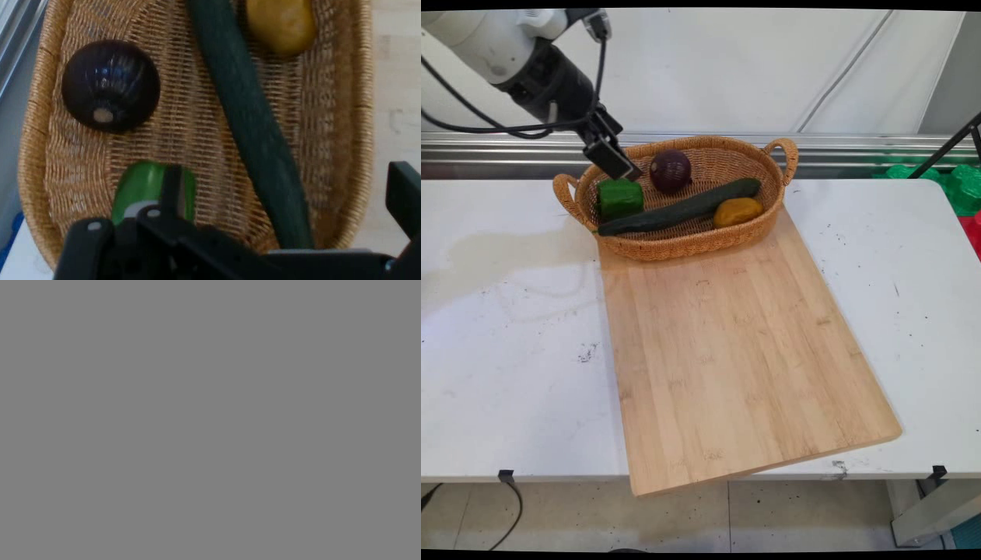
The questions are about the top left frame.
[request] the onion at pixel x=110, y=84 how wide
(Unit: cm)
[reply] 8
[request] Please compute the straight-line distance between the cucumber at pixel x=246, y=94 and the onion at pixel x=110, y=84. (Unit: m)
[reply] 0.11
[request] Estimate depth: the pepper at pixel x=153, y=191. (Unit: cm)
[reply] 33
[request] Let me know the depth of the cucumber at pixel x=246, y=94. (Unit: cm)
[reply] 36
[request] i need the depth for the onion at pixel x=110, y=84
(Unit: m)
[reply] 0.36
